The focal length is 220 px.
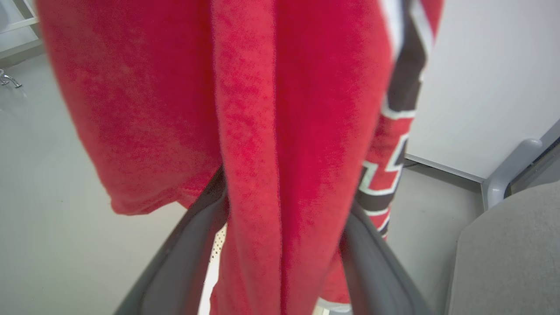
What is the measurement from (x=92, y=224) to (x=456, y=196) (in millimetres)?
1081

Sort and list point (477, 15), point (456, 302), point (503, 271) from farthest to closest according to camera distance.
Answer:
point (477, 15), point (456, 302), point (503, 271)

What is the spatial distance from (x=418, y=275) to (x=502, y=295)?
255mm

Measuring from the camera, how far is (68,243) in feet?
1.83

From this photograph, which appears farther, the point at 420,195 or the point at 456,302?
the point at 420,195

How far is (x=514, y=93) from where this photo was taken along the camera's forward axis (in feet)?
1.40

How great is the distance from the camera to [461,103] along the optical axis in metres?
0.49

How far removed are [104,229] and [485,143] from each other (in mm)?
1043

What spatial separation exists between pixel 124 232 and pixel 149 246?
97 millimetres

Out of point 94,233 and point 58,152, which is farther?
point 58,152

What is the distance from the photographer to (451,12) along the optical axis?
1.322 feet

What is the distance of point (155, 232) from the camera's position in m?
0.57

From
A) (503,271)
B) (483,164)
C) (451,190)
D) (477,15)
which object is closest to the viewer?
(503,271)

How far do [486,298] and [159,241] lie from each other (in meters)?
0.66

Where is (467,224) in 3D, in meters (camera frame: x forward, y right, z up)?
(0.567, 0.523, -0.191)

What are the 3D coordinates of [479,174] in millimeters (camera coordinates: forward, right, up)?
(573, 562, -53)

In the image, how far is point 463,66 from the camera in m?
0.45

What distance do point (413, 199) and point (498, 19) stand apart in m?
0.46

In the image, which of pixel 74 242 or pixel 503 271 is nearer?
pixel 503 271

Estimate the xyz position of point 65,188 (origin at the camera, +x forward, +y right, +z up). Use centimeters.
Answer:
(68.8, -71.3, -11.3)

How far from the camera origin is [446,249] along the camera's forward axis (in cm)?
52.3

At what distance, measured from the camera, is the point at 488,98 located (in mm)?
457

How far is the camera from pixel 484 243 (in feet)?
1.12
